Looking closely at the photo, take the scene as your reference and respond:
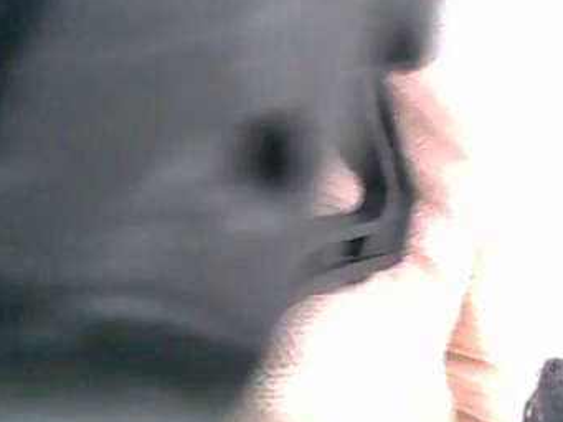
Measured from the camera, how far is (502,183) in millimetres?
140

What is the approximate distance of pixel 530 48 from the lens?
147mm

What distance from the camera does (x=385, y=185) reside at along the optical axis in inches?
4.07

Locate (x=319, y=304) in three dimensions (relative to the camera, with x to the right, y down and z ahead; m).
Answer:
(0.006, 0.013, 0.093)

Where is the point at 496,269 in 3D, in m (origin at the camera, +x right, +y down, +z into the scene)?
(0.045, 0.012, 0.135)

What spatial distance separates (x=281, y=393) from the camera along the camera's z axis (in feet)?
0.287

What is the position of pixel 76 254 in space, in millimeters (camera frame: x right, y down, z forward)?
(-14, 3, 46)

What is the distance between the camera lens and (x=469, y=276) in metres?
0.131

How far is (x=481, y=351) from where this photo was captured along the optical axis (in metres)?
0.128

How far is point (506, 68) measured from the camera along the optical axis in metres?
0.147

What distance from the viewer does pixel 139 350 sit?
4.9 cm

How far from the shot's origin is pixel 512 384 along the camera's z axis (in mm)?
124
